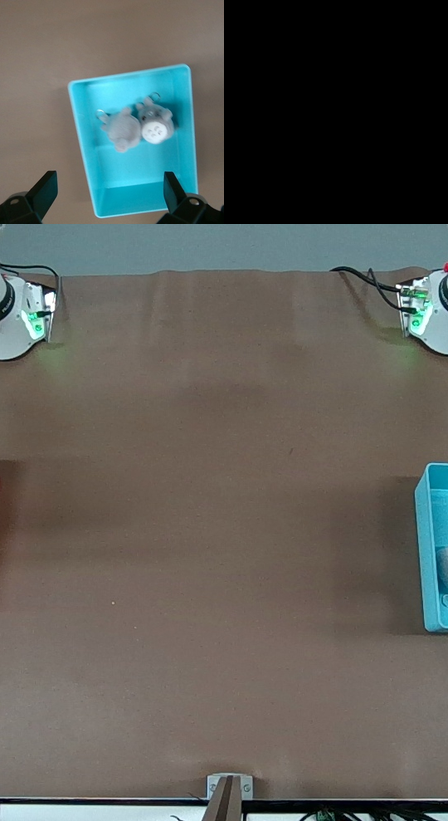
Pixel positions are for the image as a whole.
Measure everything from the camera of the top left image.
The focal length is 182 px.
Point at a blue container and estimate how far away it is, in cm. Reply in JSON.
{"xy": [148, 168], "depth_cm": 50.4}
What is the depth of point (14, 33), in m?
0.431
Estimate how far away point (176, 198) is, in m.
0.115
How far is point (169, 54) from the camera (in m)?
0.441
